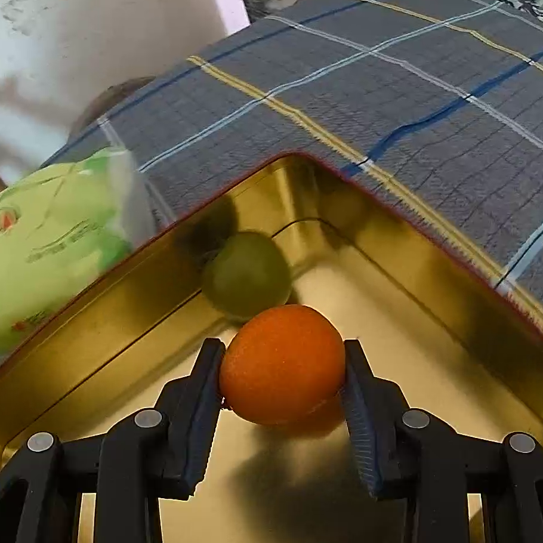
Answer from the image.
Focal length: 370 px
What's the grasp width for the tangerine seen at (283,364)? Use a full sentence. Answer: The width across the tangerine seen at (283,364) works out to 0.040 m.
